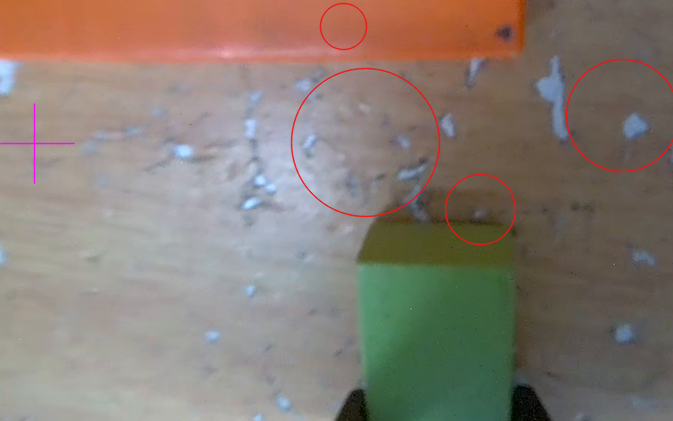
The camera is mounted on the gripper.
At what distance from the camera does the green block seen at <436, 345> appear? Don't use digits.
eight centimetres
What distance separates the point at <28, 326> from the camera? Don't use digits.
twelve centimetres
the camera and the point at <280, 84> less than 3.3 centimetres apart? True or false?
false
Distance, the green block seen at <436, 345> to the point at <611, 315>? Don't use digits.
three centimetres
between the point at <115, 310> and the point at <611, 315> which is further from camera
the point at <115, 310>
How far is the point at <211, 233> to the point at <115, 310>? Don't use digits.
three centimetres
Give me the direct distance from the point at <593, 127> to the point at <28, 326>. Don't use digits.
eleven centimetres
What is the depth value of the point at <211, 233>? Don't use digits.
ten centimetres
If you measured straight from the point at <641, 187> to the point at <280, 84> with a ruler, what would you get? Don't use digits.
six centimetres
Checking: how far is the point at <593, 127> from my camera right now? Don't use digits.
seven centimetres
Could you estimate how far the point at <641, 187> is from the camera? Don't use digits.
seven centimetres
